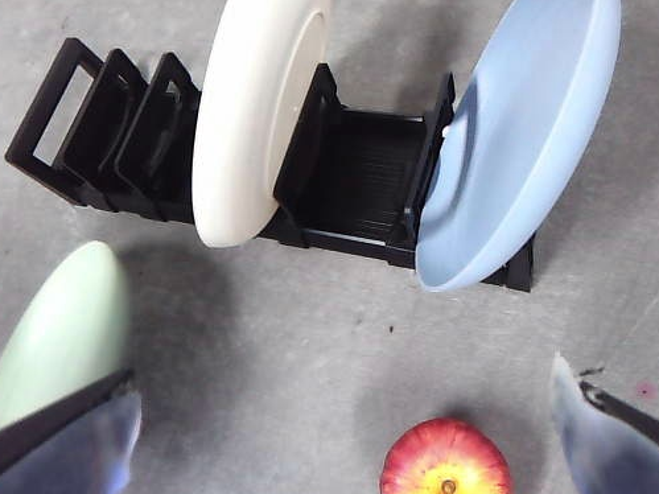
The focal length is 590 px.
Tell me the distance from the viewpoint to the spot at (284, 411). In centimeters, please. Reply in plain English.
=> It's roughly 40.5 cm from the lens.
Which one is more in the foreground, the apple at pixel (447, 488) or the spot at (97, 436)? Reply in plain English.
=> Should be the spot at (97, 436).
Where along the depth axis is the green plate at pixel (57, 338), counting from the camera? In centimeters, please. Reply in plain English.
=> The depth is 40.9 cm.
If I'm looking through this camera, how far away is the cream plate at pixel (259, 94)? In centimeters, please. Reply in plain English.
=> It's 30.0 cm away.
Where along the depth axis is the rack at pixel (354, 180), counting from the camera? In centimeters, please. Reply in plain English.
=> That's 45.5 cm.
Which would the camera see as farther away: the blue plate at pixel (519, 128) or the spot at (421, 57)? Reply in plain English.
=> Looks like the spot at (421, 57).
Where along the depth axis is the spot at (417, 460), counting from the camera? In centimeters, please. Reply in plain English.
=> The depth is 30.6 cm.
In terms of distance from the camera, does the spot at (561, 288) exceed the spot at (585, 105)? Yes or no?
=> yes
